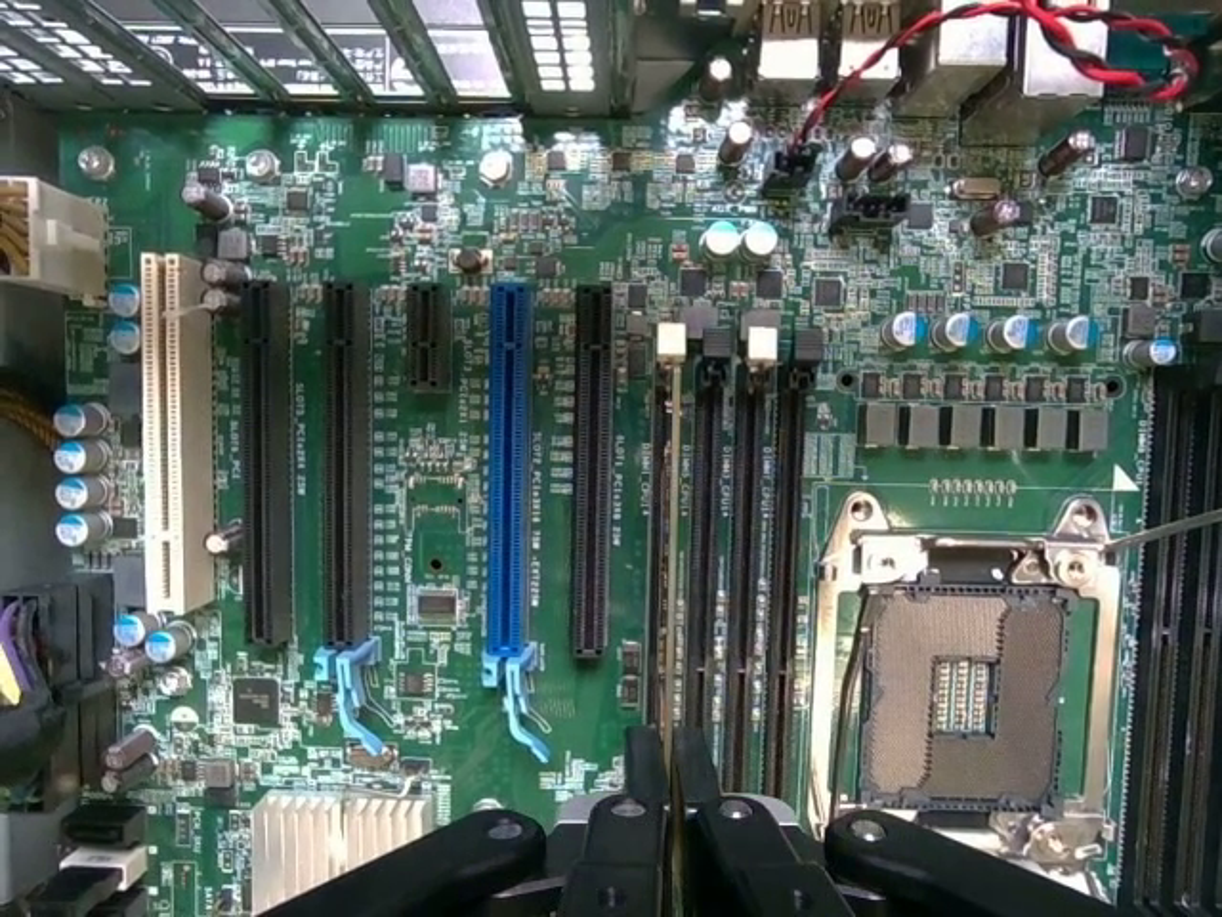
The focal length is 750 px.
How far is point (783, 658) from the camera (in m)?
0.192
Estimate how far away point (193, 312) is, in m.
0.179
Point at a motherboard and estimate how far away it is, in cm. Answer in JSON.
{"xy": [506, 440], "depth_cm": 18.4}
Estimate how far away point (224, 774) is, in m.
0.197
